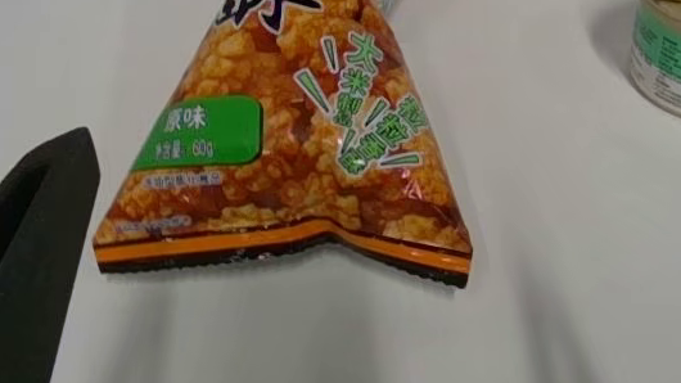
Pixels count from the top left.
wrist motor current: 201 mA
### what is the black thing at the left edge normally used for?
Gripping objects

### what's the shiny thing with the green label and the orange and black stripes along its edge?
It's a bag of snack food.

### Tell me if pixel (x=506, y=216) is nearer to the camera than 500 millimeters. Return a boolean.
True

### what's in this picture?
A shiny snack bag with Chinese text lies on a pale surface, with a dark gripper finger at the left and part of a round container at the upper right.

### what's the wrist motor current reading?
201 mA

